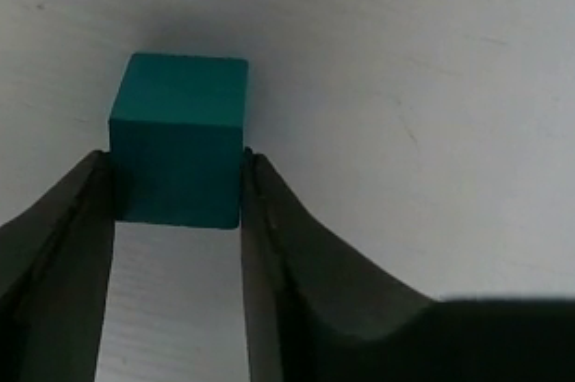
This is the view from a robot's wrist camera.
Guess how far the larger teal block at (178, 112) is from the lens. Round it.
Its depth is about 14 centimeters.
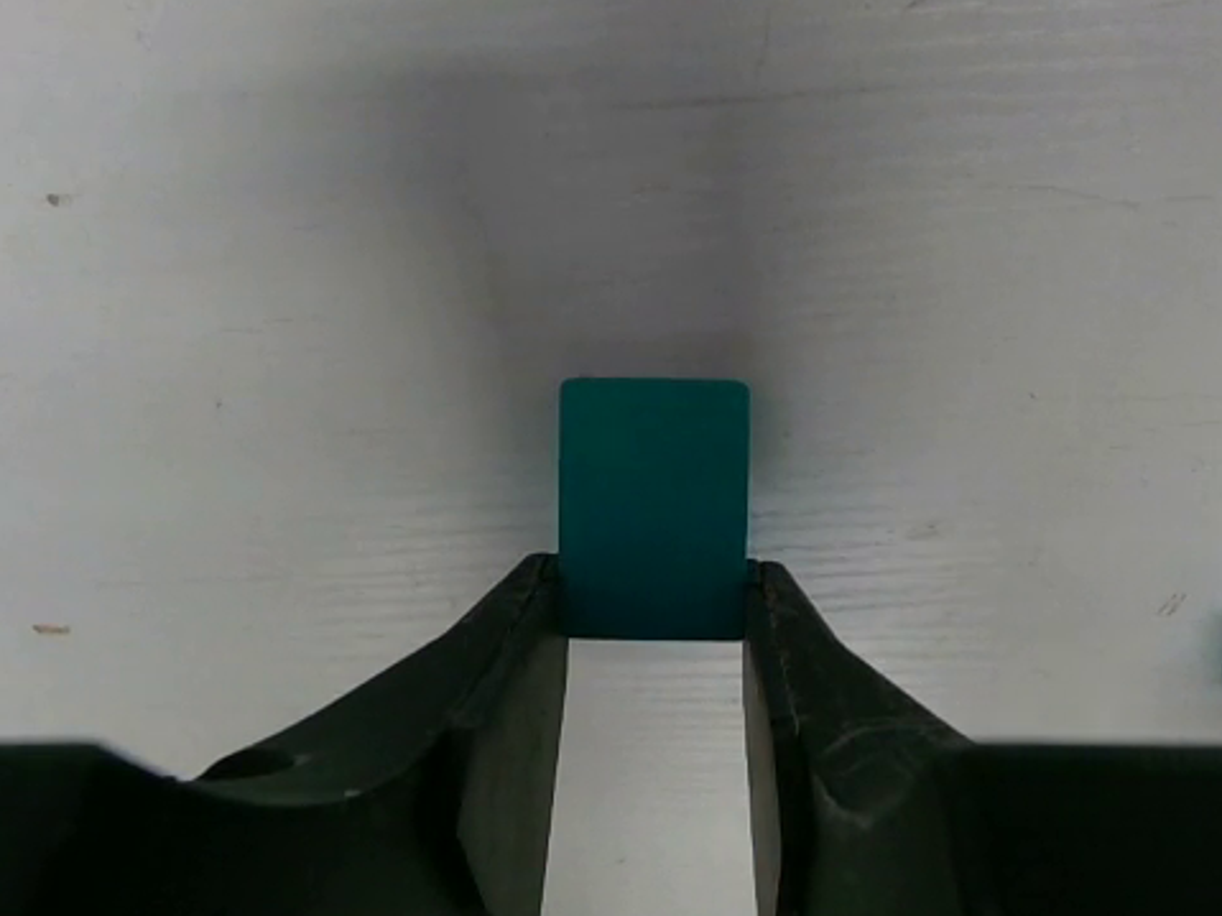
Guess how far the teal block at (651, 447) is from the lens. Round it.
Its depth is about 13 centimeters.
